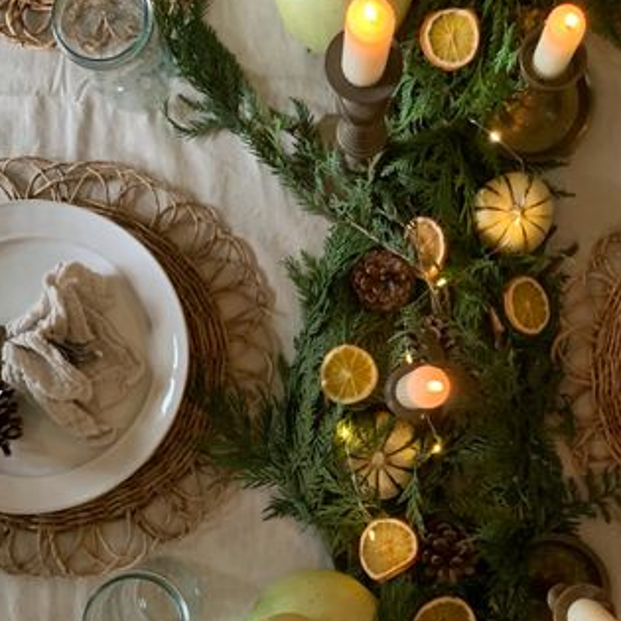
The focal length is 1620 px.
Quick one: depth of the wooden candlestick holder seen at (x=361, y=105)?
1.200 m.
